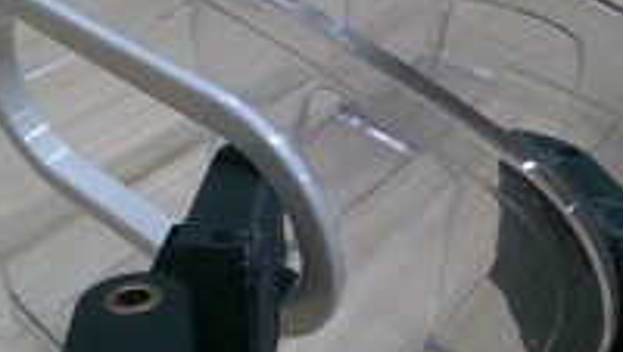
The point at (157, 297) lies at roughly 6.8 cm from the camera.
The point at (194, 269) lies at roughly 7.4 cm from the camera.
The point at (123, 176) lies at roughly 27.0 cm from the camera.
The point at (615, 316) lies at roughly 7.1 cm from the camera.
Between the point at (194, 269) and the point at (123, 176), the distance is 20.6 cm.
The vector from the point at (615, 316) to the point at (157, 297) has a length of 4.8 cm.
